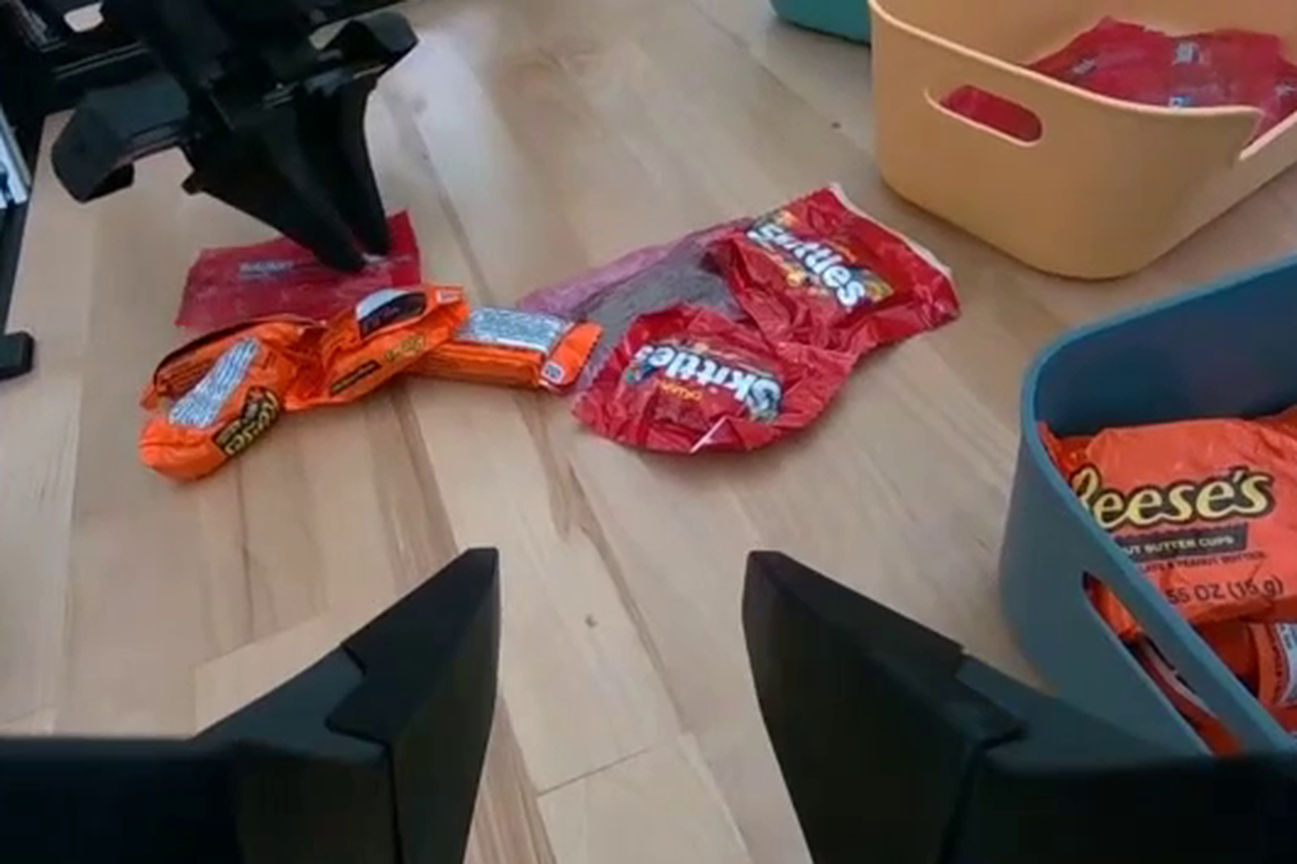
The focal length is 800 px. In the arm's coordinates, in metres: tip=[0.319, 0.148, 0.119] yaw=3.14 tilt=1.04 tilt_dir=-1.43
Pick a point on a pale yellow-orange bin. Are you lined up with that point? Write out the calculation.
Pale yellow-orange bin: at (1082, 199)
Where the gripper would land if it went straight down: (705, 807)
Gap right in the image ≈ 0.150 m
Gap up in the image ≈ 0.176 m
Image right, in the arm's axes = (cos(yaw), sin(yaw)) = (cos(3.14), sin(3.14)) = (-1.000, 0.002)
Image up, in the arm's axes = (-sin(yaw), cos(yaw)) = (-0.002, -1.000)
Move = gap right × image right + gap up × image up = 0.150 × (-1.000, 0.002) + 0.176 × (-0.002, -1.000) = (-0.150, -0.176) m
Target = tip + move = (0.319, 0.148) + (-0.150, -0.176) = (0.169, -0.028) m
Distance to move = √((-0.150)² + (-0.176)²) = 0.231 m
Lined up (within 0.02 m)? 0.231 ≥ 0.02, so no
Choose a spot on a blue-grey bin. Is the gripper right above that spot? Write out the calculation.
Blue-grey bin: at (1215, 356)
Where the gripper would land if it went straight down: (705, 807)
Gap right in the image ≈ 0.145 m
Gap up in the image ≈ 0.090 m
Image right, in the arm's axes = (cos(yaw), sin(yaw)) = (cos(3.14), sin(3.14)) = (-1.000, 0.002)
Image up, in the arm's axes = (-sin(yaw), cos(yaw)) = (-0.002, -1.000)
Move = gap right × image right + gap up × image up = 0.145 × (-1.000, 0.002) + 0.090 × (-0.002, -1.000) = (-0.145, -0.090) m
Target = tip + move = (0.319, 0.148) + (-0.145, -0.090) = (0.174, 0.058) m
Distance to move = √((-0.145)² + (-0.090)²) = 0.171 m
Lined up (within 0.02 m)? 0.171 ≥ 0.02, so no
